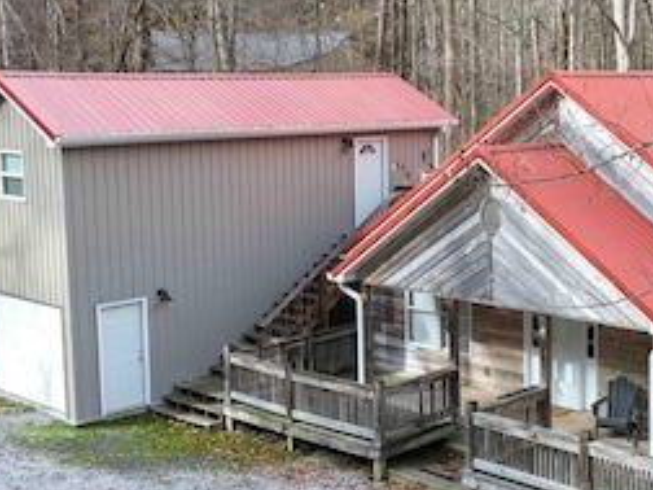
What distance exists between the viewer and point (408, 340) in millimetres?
17387

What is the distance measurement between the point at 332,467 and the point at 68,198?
569cm

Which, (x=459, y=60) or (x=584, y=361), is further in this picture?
(x=459, y=60)

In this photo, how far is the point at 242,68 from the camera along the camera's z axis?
3562cm

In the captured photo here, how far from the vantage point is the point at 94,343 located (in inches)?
699

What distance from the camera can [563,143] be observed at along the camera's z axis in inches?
582

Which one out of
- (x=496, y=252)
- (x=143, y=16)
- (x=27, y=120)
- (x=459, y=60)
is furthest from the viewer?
(x=459, y=60)

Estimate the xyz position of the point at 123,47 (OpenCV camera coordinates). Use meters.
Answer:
(-5.42, -5.36, 31.51)

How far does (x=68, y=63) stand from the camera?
3287 cm

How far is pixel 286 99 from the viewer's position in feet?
65.6

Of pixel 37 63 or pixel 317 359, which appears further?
pixel 37 63

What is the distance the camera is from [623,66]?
24.1m

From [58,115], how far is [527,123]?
22.8ft

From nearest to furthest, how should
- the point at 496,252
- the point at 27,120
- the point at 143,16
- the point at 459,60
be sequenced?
the point at 496,252, the point at 27,120, the point at 143,16, the point at 459,60

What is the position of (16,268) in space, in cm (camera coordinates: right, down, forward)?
(-485, 37, 1875)

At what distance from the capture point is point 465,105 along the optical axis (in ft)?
133

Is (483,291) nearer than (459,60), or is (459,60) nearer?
(483,291)

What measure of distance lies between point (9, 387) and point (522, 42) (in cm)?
2277

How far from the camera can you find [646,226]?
13636 mm

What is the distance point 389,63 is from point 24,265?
13425 millimetres

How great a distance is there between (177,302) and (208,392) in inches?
64.8

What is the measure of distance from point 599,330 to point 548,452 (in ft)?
9.79

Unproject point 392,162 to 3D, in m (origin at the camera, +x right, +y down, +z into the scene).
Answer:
(1.27, -1.58, 21.19)
